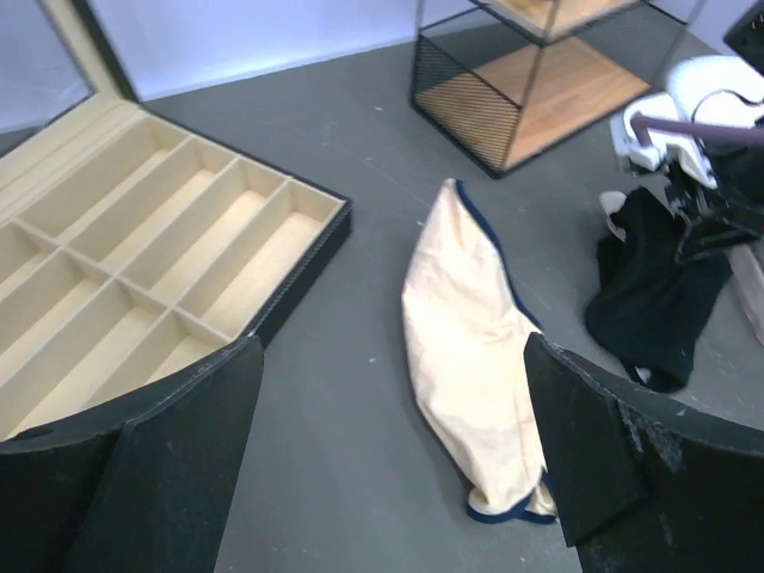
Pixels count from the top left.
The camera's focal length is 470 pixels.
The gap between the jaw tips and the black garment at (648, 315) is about 35.5 cm.
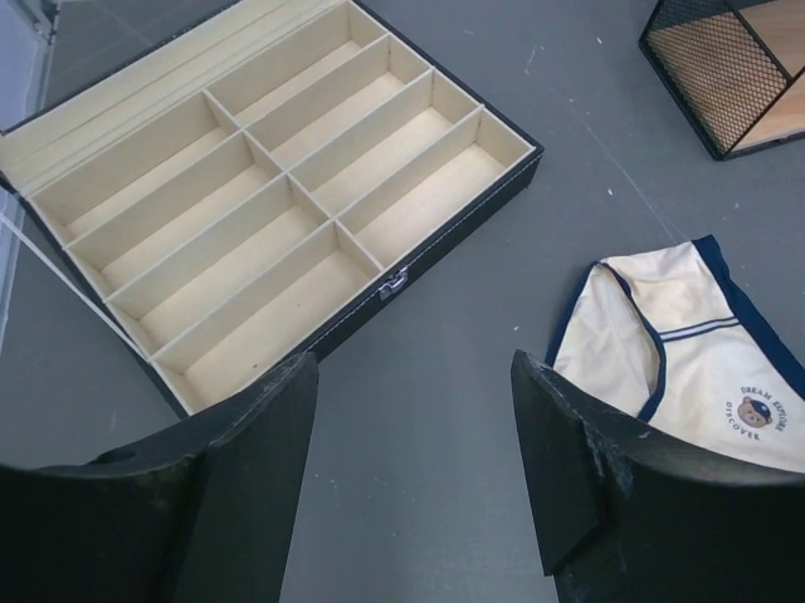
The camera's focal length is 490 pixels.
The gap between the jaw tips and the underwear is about 30.7 cm.
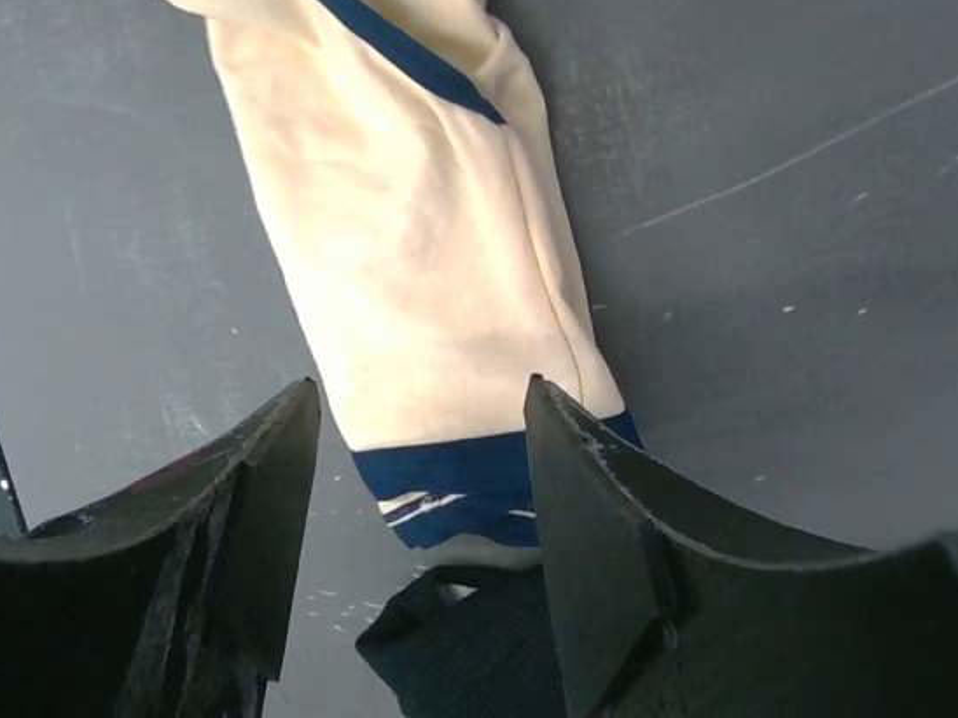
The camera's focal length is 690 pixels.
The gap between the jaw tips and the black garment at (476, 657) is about 9.8 cm.
